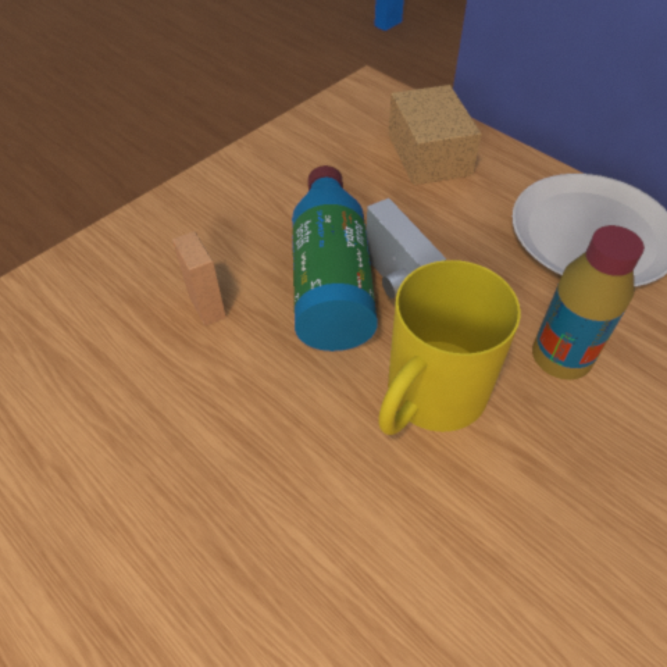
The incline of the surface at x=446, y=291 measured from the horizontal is 89°.
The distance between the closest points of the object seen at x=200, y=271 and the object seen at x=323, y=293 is 5 cm.
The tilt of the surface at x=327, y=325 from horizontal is 90°.
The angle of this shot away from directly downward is 37°.
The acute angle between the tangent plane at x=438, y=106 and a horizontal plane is 0°.
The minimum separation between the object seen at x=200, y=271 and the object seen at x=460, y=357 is 13 cm.
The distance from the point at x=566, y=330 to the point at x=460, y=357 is 10 cm.
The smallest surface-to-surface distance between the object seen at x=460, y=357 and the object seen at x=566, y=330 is 4 cm.
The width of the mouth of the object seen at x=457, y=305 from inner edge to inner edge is 7 cm.
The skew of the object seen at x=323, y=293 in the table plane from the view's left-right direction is 87°.
